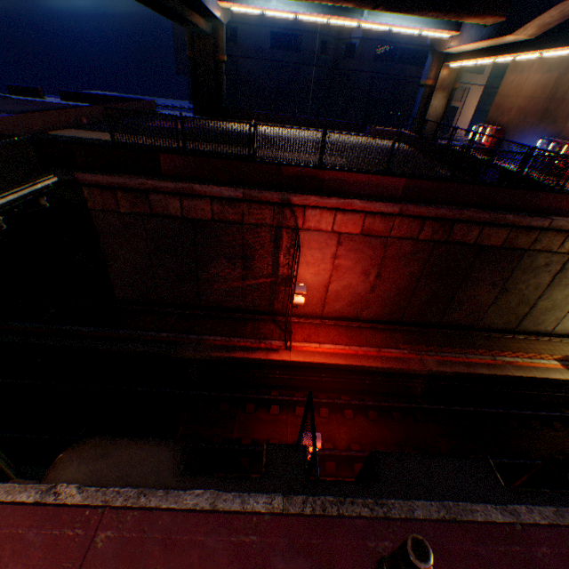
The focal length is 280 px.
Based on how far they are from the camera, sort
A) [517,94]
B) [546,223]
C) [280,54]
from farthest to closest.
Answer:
[280,54] > [517,94] > [546,223]

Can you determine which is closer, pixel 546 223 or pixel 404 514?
pixel 404 514

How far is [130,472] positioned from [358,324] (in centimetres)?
1253

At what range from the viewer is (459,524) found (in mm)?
2088

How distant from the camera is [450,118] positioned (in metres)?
38.8

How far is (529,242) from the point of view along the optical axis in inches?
467

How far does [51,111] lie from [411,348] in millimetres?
22786

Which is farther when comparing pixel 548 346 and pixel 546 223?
pixel 548 346

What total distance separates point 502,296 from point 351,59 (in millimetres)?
35998

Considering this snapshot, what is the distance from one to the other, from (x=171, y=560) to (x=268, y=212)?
10.5m

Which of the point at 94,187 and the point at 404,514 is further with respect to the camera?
the point at 94,187

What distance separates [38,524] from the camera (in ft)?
6.15

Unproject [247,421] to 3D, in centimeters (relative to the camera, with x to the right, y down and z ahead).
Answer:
(-144, 534, 1107)

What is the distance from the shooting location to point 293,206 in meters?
11.1

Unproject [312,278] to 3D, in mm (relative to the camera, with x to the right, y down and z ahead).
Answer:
(1283, -265, 13031)

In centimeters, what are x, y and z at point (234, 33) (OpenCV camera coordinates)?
(-591, -2957, 3350)

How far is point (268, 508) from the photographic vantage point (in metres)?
2.70

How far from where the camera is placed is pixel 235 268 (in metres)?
12.8

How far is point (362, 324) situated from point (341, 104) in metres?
35.2

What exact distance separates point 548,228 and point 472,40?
648 inches

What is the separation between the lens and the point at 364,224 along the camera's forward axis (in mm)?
11461

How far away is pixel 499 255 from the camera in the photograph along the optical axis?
483 inches

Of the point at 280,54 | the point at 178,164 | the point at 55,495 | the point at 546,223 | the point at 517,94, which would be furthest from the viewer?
the point at 280,54
